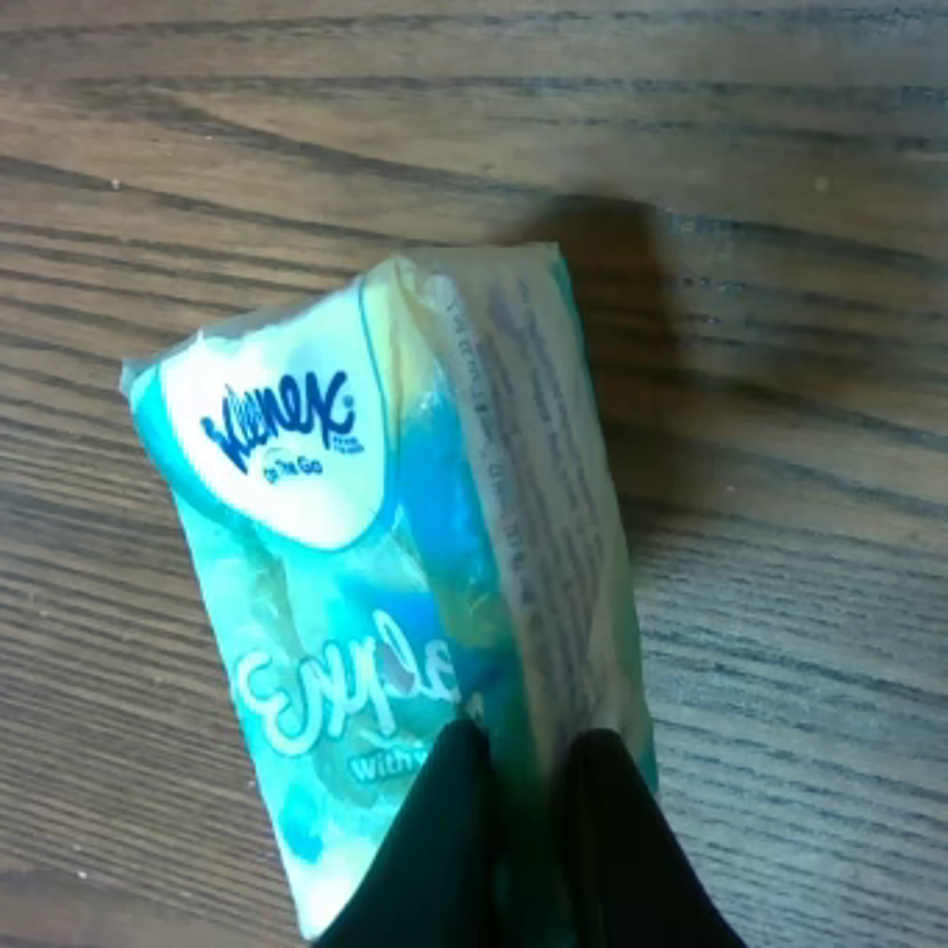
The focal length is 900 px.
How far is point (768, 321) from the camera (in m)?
0.122
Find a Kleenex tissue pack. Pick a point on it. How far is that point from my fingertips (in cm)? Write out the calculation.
Where the fingertips would meet: at (557, 775), depth ≈ 9.5 cm
Kleenex tissue pack: at (365, 423), depth ≈ 8.3 cm
Forward = object depth − fingertip depth = 8.3 − 9.5 = -1.2 cm
Right of the fingertips ≈ -1.8 cm
Down from the fingertips ≈ -3.7 cm
Total distance = √(forward² + right² + down²) = √((-1.2)² + (-1.8)² + (-3.7)²) = 4.3 cm
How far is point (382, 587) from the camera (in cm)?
8.8
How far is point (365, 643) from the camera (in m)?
0.091
